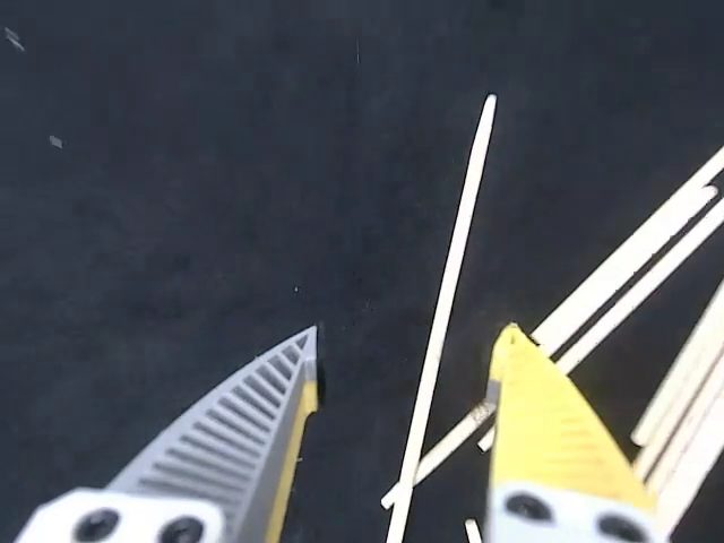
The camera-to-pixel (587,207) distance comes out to 22.2cm.
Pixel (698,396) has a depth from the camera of 20.6cm.
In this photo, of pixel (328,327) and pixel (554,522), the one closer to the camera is pixel (554,522).
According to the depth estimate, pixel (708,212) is 22.4cm from the camera.
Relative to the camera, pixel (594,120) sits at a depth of 22.8cm.
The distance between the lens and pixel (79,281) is 20.6cm.
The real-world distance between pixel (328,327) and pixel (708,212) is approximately 17.3cm.
